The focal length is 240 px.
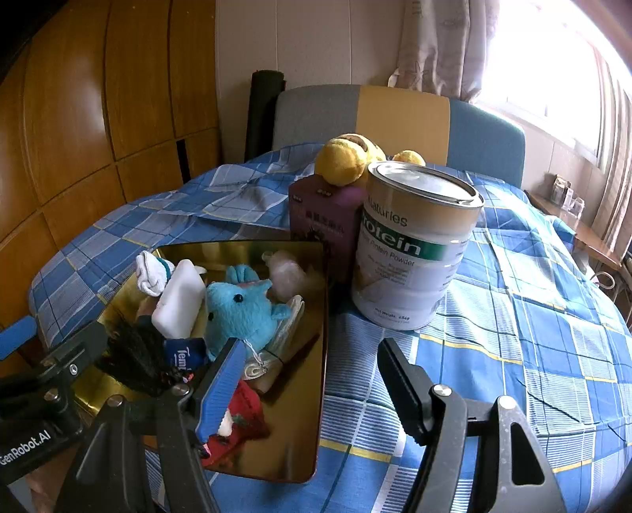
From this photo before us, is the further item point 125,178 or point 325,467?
point 125,178

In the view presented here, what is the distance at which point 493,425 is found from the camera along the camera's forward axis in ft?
0.169

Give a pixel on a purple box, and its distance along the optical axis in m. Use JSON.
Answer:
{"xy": [324, 225], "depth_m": 0.297}

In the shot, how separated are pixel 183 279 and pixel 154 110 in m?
1.081

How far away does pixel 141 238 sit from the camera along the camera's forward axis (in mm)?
465

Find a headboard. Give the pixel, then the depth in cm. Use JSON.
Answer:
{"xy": [399, 115], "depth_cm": 75.3}

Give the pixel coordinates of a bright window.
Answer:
[553,71]

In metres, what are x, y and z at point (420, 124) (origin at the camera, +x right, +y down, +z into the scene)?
(0.428, -0.586, 0.737)

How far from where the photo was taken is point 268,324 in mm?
198

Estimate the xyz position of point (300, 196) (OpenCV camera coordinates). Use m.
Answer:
(-0.013, -0.101, 0.299)

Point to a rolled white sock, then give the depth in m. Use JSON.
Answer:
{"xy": [152, 272], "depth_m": 0.232}

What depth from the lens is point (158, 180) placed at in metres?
0.944

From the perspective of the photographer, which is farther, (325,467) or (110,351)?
(110,351)

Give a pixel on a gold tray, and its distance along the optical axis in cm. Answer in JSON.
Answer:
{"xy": [304, 442], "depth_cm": 17.0}

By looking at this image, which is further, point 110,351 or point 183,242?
point 183,242

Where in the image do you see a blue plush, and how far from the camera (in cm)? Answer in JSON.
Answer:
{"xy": [241, 308], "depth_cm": 19.7}

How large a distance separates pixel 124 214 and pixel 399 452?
90.0 centimetres

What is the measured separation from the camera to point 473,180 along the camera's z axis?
2.105 ft

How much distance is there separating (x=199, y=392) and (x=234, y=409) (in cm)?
11.1

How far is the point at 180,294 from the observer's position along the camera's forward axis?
0.812ft

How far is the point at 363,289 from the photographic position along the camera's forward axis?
10.72 inches

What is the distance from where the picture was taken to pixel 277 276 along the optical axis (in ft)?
0.951

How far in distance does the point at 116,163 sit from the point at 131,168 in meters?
0.086
